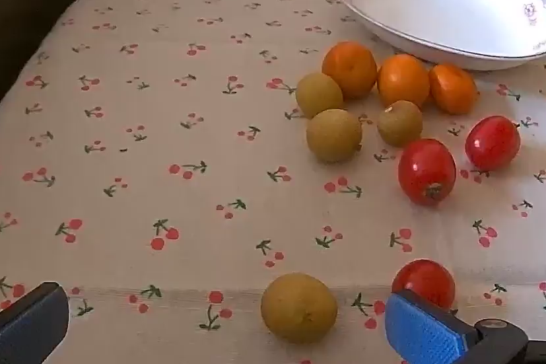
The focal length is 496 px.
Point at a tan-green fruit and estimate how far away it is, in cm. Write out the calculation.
Position in the image: (299, 306)
Edge pixels: (276, 337), (321, 281)
Apparent span = sqrt((321 - 276)**2 + (337 - 281)**2) = 72 px
Physical span ~ 2.7 cm
Depth = focal length * physical span / apparent span = 496 * 2.7 / 72 = 18.6 cm
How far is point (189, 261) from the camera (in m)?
0.218
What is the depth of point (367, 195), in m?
0.242
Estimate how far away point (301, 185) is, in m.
0.248
